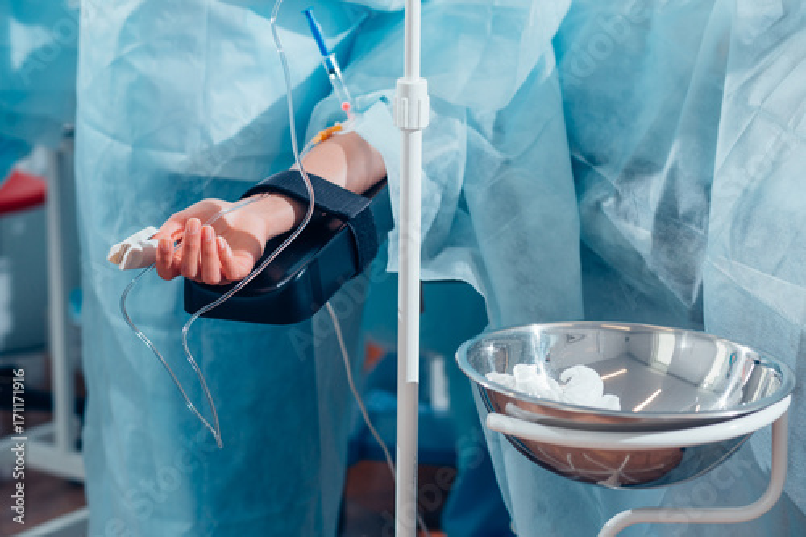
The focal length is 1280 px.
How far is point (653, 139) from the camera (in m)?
1.269
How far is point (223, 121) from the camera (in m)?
1.349
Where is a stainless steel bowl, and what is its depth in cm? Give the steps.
Position in the image: (640, 387)
Edges: (460, 365), (779, 400)
Apparent size = √((779 - 460)² + (400 - 365)²) = 321 px
Physical size ≈ 30.0 cm
Depth = focal length × physical size / apparent size = 1280 × 30.0 / 321 = 119.6 cm
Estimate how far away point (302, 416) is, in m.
1.479
